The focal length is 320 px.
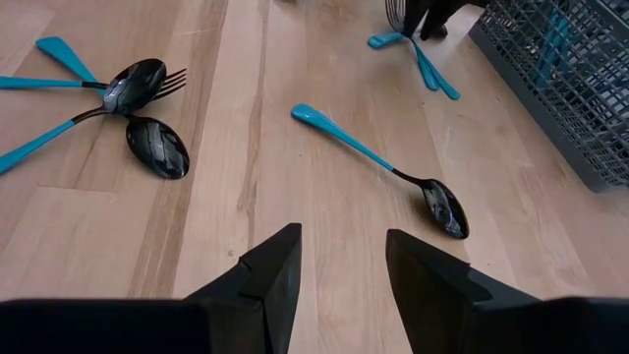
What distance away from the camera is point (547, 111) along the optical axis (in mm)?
418

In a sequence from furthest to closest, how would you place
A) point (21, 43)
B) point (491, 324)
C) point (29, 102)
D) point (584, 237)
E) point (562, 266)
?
point (584, 237), point (562, 266), point (21, 43), point (29, 102), point (491, 324)

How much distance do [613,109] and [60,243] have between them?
0.531 metres

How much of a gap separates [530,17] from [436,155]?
0.270 m

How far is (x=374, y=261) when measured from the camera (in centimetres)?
24.9

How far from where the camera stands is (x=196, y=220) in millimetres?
223

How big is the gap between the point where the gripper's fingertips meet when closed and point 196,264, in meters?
0.138

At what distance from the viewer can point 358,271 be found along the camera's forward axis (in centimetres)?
24.1

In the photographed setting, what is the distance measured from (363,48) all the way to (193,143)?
0.825ft

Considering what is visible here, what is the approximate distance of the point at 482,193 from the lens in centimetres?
32.7

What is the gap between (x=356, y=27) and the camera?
0.419m

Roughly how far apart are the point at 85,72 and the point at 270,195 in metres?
0.177

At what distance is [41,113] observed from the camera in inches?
8.98

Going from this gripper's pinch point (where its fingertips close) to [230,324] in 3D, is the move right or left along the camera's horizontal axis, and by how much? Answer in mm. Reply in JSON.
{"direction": "left", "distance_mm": 22}

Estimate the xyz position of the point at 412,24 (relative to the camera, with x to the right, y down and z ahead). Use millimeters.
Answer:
(115, -184, 380)

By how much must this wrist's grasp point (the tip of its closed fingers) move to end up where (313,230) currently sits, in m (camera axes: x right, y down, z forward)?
(-0.013, 0.022, 0.137)

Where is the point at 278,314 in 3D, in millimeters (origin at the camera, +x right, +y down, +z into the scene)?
(-8, 30, 69)

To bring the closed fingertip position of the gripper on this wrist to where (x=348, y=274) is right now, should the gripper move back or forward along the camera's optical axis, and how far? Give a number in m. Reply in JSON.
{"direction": "forward", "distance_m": 0.128}

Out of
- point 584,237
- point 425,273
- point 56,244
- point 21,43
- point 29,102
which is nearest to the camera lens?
point 425,273

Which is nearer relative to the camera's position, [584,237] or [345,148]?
[345,148]

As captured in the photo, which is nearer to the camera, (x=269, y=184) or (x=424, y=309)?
(x=424, y=309)

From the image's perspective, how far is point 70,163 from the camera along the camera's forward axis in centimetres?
21.6

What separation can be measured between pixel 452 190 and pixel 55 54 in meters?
0.366

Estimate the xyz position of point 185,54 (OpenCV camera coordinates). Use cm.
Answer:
(-12.4, -11.7, 30.0)

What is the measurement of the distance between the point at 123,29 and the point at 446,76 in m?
0.377

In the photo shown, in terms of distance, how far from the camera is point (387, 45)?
1.373 feet
